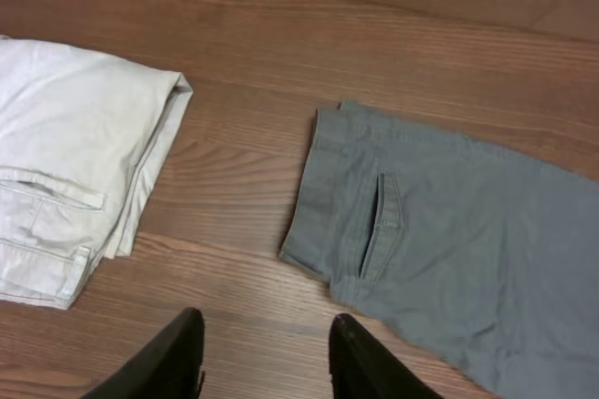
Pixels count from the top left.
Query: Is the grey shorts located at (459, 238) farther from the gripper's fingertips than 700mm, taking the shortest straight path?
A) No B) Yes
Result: A)
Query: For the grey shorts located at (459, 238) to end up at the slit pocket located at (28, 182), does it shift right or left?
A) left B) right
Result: A)
